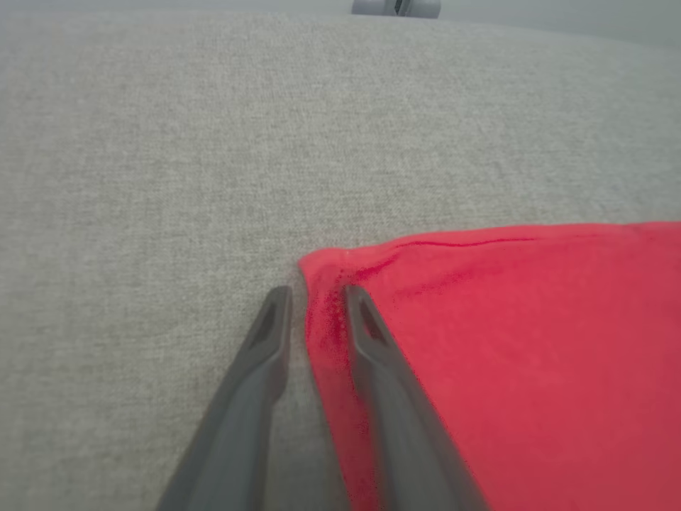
Input: Where along the depth axis is the garment @ 580,341, counting from the camera? Round it. Reply in plain English.
Output: Close to 11 centimeters.
Input: Between point 493,296 and point 628,132, which is nearer the lens? Reply in plain English.
Output: Point 493,296 sits closer.
Input: Kindly provide the distance between the garment @ 580,341 and point 493,296. Round it. Reply in plain English.
Output: It's about 3 centimeters.
Input: depth from camera for point 125,108
Round it. Reply in plain English.
Output: About 13 centimeters from the camera.
